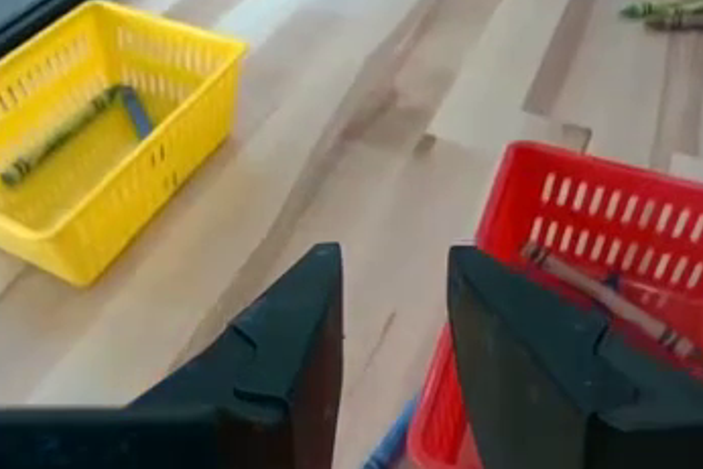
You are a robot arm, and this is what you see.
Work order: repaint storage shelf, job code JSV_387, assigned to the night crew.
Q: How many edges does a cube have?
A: A cube has 12 edges.
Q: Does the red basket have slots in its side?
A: Yes, it does.
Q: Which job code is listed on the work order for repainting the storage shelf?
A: JSV_387
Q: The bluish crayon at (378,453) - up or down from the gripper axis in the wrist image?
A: Down.
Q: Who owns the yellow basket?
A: I can't tell who owns it from a photo.
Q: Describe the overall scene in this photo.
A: Two plastic baskets, one yellow and one red, sit on a wood-patterned surface with crayons in and around them. The dark jaws of a gripper reach in from the bottom edge.
